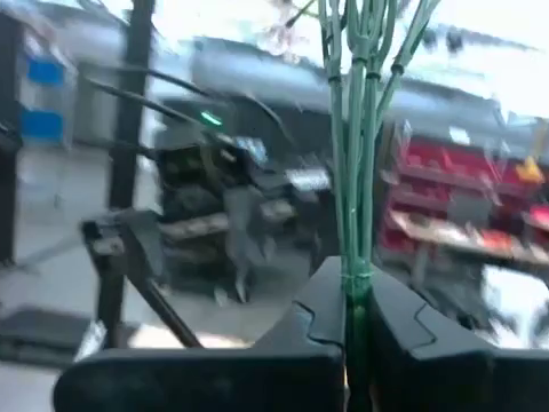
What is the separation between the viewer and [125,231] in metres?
0.327

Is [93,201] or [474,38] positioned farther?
[93,201]

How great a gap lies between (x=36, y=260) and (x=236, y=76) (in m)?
3.187

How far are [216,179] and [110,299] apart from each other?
0.436m

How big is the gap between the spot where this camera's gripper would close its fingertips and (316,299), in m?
0.035

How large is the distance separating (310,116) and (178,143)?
4629mm

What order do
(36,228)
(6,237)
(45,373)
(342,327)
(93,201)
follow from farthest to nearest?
(93,201)
(36,228)
(6,237)
(45,373)
(342,327)

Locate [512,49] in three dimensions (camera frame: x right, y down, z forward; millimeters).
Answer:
(2580, -1694, 3732)

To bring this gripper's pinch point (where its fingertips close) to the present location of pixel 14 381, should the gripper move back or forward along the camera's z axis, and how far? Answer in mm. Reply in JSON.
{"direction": "forward", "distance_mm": 557}

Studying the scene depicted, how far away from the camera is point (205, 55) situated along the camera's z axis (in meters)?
5.035

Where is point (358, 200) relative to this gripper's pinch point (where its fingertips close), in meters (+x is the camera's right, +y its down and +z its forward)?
(0.001, -0.020, -0.012)

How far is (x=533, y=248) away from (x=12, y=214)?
13.976 feet

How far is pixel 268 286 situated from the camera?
10.607 ft

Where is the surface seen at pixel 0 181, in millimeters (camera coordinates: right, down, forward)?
(-1769, -159, 2569)

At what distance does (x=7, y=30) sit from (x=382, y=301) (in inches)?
118.57

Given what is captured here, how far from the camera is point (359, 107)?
0.098 m

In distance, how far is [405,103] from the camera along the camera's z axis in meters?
4.212

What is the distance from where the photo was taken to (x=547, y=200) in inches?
154.24

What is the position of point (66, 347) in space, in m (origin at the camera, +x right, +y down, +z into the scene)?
(-0.387, 0.266, 0.729)

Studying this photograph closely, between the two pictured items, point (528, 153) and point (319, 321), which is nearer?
point (319, 321)

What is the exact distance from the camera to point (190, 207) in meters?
0.335

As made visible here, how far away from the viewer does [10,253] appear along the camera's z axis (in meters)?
2.823

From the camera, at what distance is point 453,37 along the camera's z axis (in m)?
3.857

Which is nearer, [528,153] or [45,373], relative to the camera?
[45,373]

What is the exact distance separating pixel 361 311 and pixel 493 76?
15.545 ft

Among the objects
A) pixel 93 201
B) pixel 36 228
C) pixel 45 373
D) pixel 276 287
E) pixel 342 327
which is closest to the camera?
pixel 342 327

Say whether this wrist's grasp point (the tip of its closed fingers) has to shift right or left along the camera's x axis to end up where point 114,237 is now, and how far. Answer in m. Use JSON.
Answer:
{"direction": "left", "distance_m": 0.158}
